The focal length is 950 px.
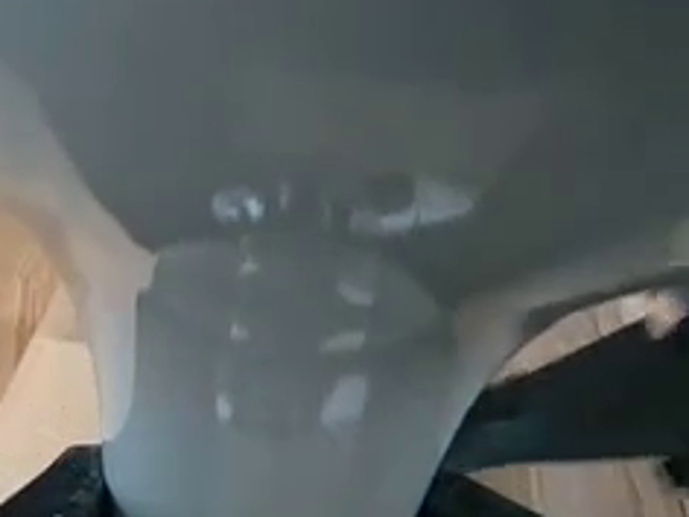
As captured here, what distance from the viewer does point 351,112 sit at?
2.08 inches

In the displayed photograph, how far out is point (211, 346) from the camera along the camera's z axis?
0.216ft

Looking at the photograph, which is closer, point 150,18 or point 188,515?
point 150,18

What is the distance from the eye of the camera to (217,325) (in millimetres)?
65

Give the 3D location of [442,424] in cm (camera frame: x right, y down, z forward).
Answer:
(0.7, 1.3, 7.6)

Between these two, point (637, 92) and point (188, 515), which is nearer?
point (637, 92)

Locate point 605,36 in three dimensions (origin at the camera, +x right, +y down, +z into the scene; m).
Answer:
(0.012, -0.010, 0.050)

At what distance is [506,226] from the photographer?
0.059 m

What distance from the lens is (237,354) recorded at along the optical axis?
0.216 ft

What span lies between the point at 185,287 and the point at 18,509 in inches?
1.34

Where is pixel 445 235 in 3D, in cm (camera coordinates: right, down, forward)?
(0.6, -0.1, 5.9)

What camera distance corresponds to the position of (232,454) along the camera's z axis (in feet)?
0.235

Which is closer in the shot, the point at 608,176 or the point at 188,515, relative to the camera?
the point at 608,176

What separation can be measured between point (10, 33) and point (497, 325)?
0.124 ft

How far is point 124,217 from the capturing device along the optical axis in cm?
6.0

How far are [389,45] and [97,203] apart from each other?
0.85 inches

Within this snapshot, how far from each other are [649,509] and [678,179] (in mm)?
178

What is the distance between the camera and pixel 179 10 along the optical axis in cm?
5.0

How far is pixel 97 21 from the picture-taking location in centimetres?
5.1
